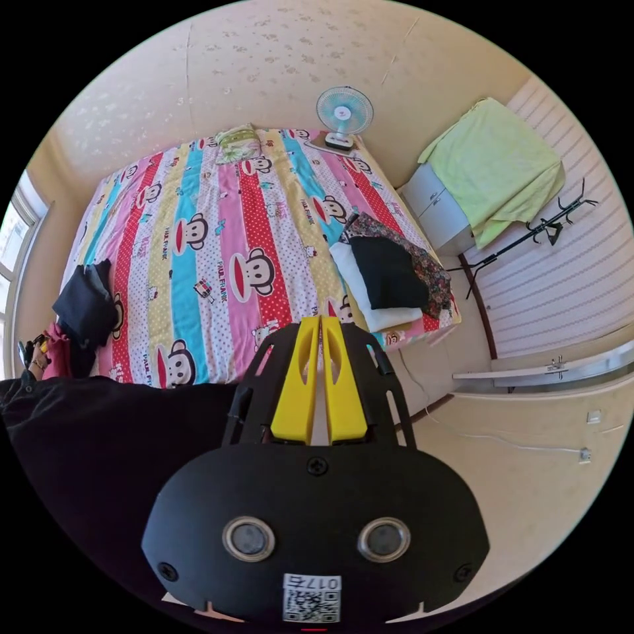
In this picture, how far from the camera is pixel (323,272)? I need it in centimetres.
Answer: 70.8 cm
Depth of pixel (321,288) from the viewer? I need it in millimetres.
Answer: 692 mm
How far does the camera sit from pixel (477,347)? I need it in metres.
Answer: 1.547 m
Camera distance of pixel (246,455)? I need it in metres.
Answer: 0.047 m
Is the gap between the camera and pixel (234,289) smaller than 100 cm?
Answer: yes
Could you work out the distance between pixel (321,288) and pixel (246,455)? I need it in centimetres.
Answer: 66.9 cm
